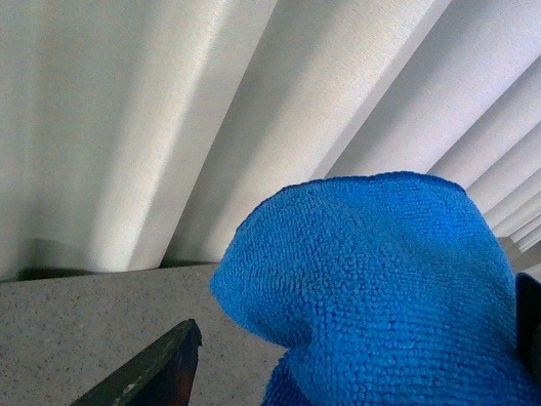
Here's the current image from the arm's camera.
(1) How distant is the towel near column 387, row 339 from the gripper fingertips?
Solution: roughly 0.4 in
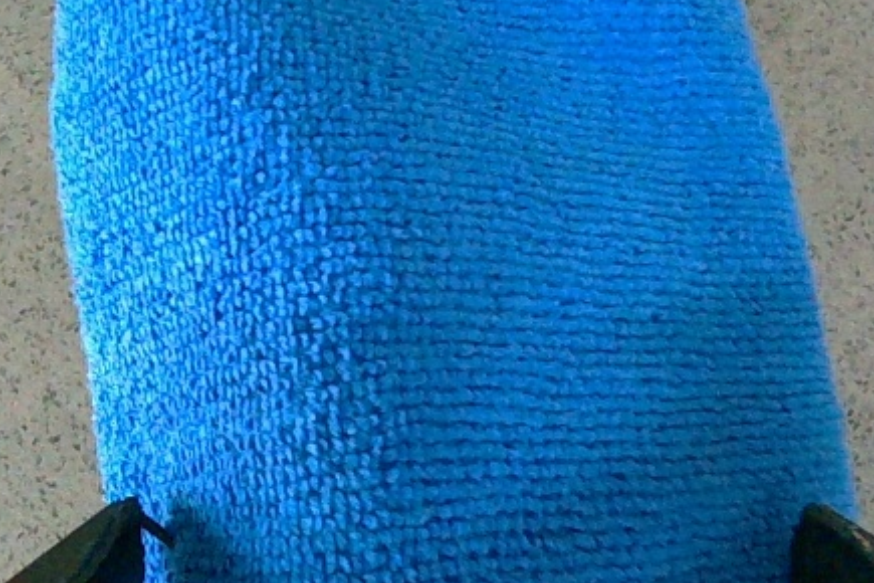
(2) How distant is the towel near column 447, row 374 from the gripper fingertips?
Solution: roughly 0.9 in
